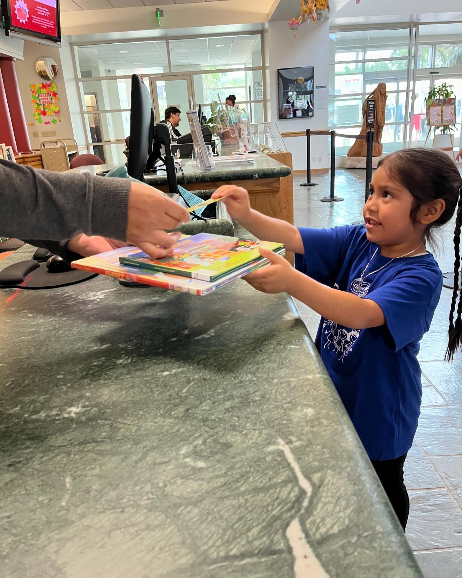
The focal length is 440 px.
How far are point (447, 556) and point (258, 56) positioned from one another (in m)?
9.85

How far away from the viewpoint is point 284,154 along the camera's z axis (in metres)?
3.65

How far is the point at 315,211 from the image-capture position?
542 centimetres

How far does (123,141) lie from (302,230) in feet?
30.6

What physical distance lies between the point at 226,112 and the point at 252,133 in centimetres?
104

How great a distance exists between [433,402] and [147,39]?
360 inches

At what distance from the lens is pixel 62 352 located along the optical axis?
0.72m

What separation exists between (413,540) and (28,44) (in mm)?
9805

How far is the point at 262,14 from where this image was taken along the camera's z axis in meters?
8.26

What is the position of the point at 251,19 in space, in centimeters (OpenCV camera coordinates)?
(38, -505, 822)

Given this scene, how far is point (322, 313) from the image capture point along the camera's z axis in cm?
86

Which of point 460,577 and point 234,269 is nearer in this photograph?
point 234,269

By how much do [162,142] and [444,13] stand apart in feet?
31.0

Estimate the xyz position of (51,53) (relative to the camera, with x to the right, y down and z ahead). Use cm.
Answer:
(-339, -444, 826)

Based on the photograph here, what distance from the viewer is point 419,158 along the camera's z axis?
96 centimetres

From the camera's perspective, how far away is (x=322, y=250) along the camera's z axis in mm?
1166

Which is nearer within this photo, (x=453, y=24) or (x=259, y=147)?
(x=259, y=147)

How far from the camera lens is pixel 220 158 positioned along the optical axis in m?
2.76

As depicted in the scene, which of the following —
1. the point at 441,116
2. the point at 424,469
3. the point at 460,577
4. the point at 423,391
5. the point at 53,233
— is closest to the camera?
the point at 53,233

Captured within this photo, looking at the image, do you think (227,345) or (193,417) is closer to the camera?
(193,417)

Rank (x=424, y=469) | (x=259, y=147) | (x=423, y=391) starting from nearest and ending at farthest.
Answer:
(x=424, y=469)
(x=423, y=391)
(x=259, y=147)

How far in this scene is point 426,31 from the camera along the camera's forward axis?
9.59 metres

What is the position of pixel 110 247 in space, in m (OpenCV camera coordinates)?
(-0.32, -0.11, 1.17)
